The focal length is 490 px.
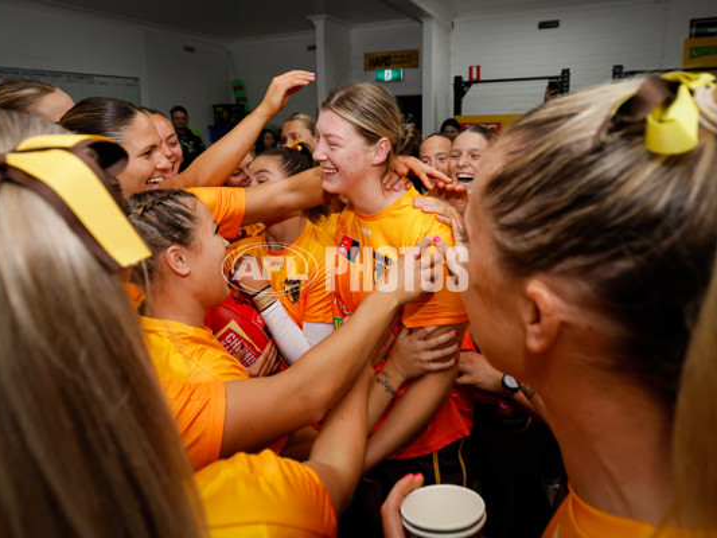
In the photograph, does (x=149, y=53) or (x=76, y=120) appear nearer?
(x=76, y=120)

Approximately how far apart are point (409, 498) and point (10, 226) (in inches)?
36.4

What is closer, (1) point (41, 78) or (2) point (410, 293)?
(2) point (410, 293)

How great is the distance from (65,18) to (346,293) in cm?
987

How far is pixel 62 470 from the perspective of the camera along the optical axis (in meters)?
0.52

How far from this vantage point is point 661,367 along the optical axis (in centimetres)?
70

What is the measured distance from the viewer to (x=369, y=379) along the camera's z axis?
4.86ft

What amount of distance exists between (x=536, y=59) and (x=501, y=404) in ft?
30.2

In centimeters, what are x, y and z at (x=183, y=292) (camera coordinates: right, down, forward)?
(-56, 8, 157)

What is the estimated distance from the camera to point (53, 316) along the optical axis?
512 mm

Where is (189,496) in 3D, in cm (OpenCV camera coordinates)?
(-24, 32, 70)

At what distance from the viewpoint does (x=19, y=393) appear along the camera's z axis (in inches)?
19.4

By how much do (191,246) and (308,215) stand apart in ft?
4.54

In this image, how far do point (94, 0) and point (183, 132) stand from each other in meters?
2.63

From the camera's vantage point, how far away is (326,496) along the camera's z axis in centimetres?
104

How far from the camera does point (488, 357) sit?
0.96 meters

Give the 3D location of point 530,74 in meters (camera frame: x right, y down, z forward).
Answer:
(3.36, -3.79, 9.71)

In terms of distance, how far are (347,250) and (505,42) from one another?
9.17m

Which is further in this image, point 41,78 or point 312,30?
point 312,30

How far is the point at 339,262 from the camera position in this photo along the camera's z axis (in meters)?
2.18

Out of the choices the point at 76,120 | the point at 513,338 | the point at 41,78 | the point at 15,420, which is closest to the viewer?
the point at 15,420

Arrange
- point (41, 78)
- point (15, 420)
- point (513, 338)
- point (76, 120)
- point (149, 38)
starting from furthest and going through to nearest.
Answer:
1. point (149, 38)
2. point (41, 78)
3. point (76, 120)
4. point (513, 338)
5. point (15, 420)

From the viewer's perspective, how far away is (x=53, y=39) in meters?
8.73
